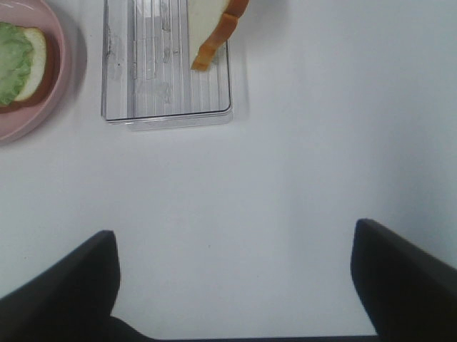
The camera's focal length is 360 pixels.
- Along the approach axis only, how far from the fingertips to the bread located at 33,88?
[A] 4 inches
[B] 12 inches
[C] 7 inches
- [B]
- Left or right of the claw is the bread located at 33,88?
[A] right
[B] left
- [B]
